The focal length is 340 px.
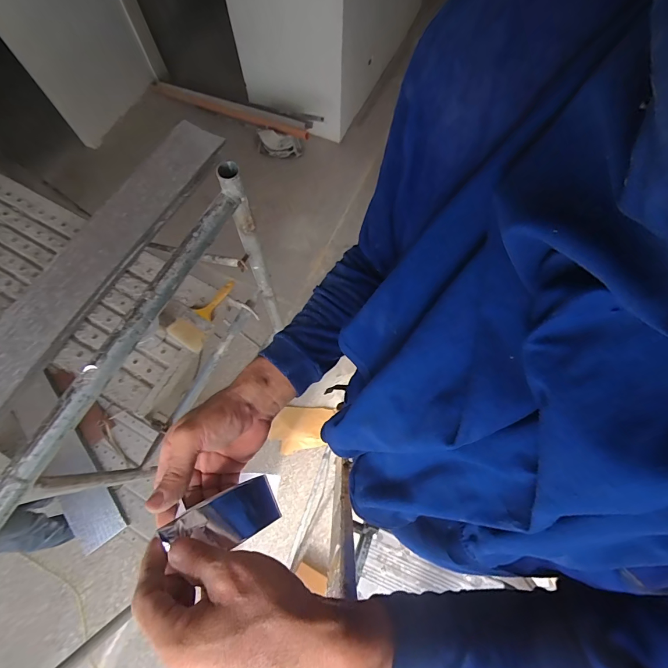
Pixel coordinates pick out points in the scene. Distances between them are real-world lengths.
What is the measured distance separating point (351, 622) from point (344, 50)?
281.8 cm

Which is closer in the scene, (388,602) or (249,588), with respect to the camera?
(249,588)

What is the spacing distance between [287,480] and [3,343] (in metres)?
1.526

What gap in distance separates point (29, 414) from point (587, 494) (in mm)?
2085

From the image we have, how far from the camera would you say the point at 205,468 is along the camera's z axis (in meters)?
0.363

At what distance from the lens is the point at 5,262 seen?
990 millimetres

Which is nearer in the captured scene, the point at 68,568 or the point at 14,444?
the point at 14,444

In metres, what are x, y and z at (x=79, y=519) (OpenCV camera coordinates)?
(-1.055, 0.770, 1.407)

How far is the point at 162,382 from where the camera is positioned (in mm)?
901

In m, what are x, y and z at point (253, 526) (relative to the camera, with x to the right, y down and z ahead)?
(-0.076, 0.184, 0.324)

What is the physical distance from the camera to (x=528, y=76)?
158 millimetres

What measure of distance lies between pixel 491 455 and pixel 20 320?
1148mm

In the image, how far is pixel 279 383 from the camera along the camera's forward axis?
0.364 meters

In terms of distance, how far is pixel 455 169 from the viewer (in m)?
0.197

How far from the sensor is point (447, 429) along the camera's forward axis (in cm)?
20.0

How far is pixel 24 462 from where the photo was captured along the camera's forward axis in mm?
466

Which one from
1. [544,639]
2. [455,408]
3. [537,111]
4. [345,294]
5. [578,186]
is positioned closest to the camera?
[578,186]

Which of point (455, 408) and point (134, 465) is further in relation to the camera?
point (134, 465)

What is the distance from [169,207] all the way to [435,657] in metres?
1.185

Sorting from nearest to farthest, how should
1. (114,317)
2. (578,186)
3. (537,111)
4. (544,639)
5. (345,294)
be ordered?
(578,186) < (537,111) < (544,639) < (345,294) < (114,317)

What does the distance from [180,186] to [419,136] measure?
1.076 meters

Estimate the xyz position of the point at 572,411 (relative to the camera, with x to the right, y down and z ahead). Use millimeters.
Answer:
(95, 31, 135)

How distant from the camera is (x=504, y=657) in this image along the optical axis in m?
0.248
